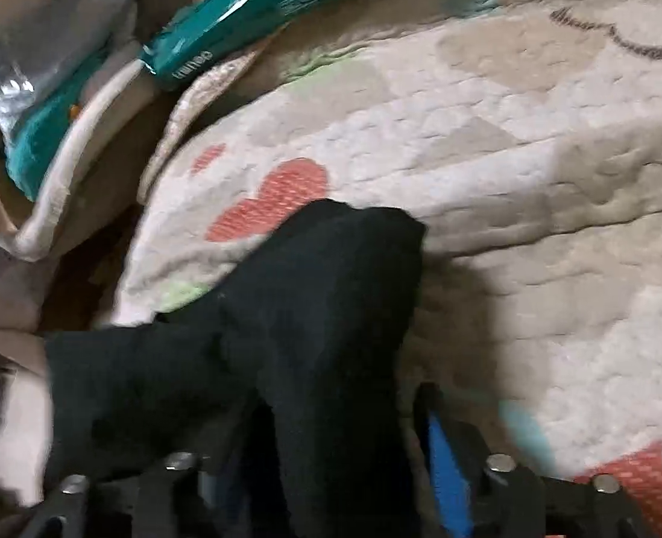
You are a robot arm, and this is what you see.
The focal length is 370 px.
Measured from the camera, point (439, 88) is 8.5 inches away.
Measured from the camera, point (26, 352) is 32.9 inches away.
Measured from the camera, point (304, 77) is 12.9 inches away.
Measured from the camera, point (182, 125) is 14.8 inches away.
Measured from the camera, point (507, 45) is 8.0 inches away.
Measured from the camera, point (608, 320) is 4.6 inches away.
